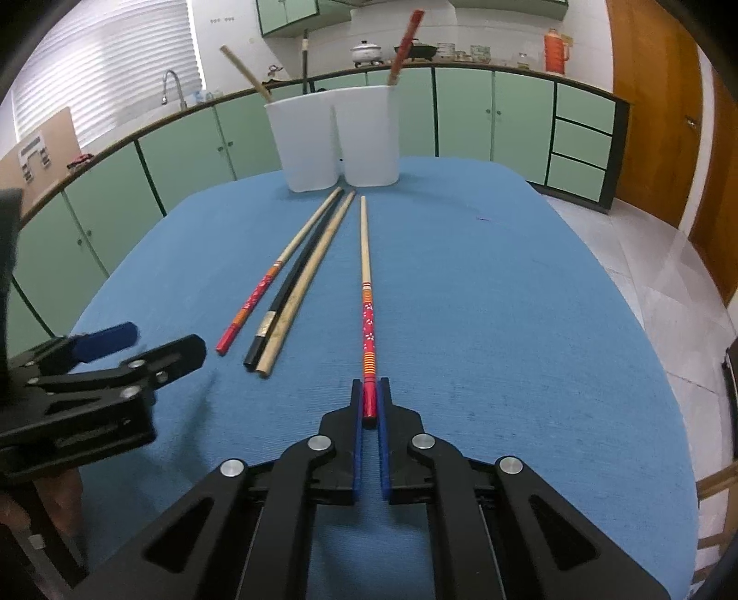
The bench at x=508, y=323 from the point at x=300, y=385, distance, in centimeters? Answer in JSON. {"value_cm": 11.9}
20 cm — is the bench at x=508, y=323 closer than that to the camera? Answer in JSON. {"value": true}
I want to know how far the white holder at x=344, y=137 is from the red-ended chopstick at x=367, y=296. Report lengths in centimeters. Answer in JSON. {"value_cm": 21.0}
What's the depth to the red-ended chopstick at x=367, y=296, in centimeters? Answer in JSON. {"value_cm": 17.2}
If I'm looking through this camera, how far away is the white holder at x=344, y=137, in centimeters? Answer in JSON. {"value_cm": 26.9}
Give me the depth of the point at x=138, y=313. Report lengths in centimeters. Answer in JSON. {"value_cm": 19.9}
